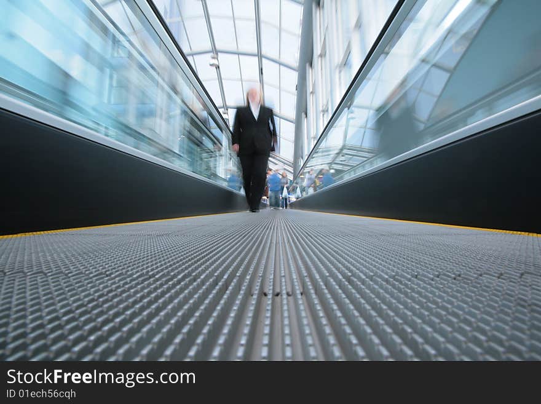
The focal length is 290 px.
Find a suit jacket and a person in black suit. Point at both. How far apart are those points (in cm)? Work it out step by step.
Suit jacket: pixel (254, 131), depth ≈ 411.2 cm
Person in black suit: pixel (254, 145), depth ≈ 410.7 cm
Gap in the image plane ≈ 20.1 cm
Depth gap = 411.2 - 410.7 = 0.5 cm
Straight-line distance = sqrt(gap in the image plane^2 + depth gap^2) = sqrt(20.1^2 + 0.5^2) = 20.1 cm
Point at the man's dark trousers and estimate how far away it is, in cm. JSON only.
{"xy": [254, 177], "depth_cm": 438.6}
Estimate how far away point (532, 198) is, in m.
1.75
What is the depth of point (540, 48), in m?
1.82
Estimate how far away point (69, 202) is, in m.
2.01
